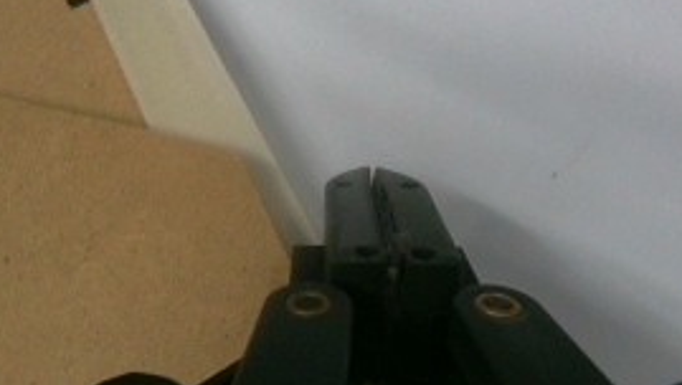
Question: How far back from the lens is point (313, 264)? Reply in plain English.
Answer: From where the picture was taken, point (313, 264) is about 9.0 cm away.

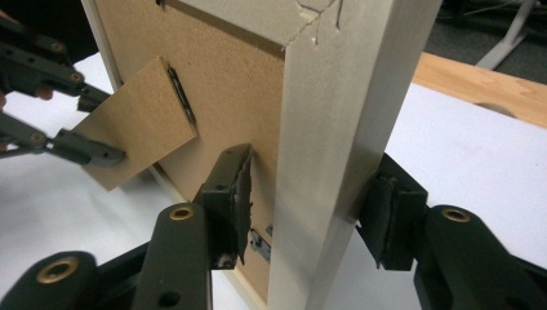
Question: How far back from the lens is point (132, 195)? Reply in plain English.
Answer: From where the picture was taken, point (132, 195) is about 26.9 cm away.

